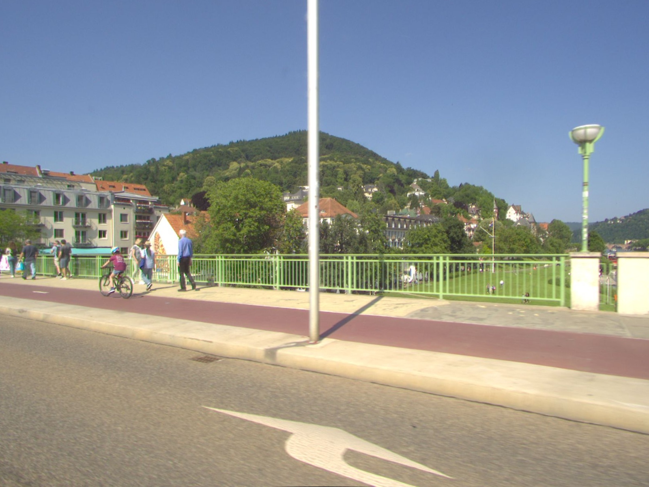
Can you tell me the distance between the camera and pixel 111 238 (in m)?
67.0

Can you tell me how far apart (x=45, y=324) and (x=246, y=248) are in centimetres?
3223

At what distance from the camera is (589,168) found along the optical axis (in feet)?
25.9

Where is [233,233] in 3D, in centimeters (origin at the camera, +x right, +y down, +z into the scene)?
(-911, -89, 3974)

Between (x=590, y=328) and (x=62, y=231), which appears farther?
(x=62, y=231)

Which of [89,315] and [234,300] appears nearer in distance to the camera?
[89,315]

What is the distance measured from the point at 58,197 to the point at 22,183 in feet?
58.4

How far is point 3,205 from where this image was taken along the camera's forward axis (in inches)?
2208

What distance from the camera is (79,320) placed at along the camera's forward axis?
802 centimetres

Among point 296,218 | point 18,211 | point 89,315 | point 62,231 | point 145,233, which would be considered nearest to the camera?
point 89,315

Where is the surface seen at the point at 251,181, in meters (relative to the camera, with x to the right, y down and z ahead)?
(-7.82, -6.31, 42.48)

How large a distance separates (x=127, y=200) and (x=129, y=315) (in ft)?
231

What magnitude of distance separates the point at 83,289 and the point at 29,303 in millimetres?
2778

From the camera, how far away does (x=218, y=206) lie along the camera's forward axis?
130 ft

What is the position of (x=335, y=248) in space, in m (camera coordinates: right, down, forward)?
(1.74, 0.71, 62.71)

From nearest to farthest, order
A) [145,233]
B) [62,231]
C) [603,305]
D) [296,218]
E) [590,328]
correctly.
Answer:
[590,328] < [603,305] < [296,218] < [62,231] < [145,233]

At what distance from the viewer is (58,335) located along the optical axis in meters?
7.26

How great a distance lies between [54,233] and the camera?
199 feet

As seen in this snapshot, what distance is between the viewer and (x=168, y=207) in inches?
2978

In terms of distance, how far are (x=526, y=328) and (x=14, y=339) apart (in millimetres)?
8663

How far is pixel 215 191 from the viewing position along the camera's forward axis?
47274 mm

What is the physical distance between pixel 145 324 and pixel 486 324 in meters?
6.00

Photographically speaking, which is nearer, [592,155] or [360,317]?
[360,317]
